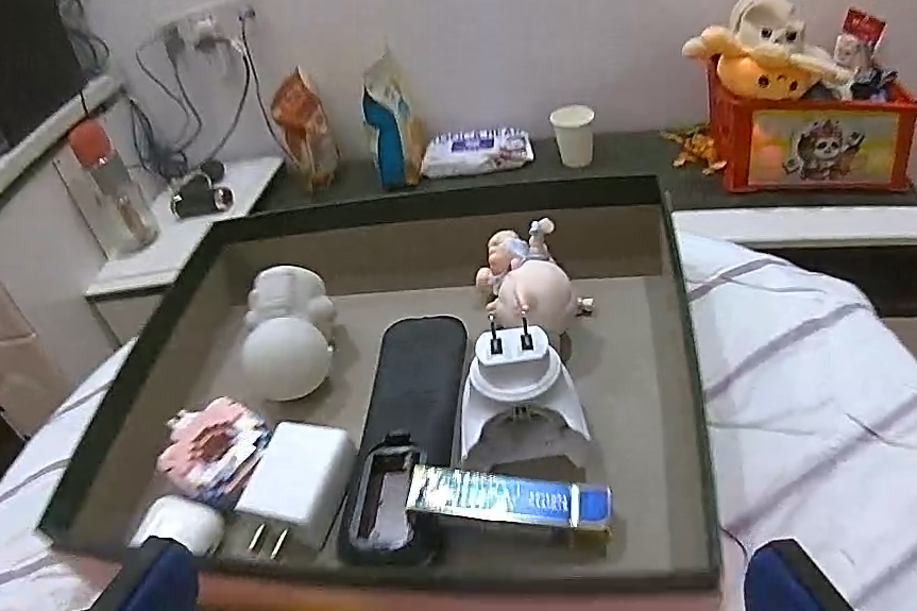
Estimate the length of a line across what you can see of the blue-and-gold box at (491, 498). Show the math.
Physical span ≈ 7.8 cm
Edge pixels: (411, 489), (610, 512)
Apparent span = √((610 − 411)² + (512 − 489)²) = 200 px
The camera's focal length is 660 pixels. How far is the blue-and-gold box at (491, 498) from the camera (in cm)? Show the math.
Depth = focal length × physical span ÷ apparent span = 660 × 7.8 ÷ 200 = 25.7 cm
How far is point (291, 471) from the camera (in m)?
0.282
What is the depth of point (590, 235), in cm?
36.5
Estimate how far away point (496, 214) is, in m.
0.369
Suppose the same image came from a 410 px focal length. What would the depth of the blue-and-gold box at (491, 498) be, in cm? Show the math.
Depth = focal length × physical span ÷ apparent span = 410 × 7.8 ÷ 200 = 16.0 cm
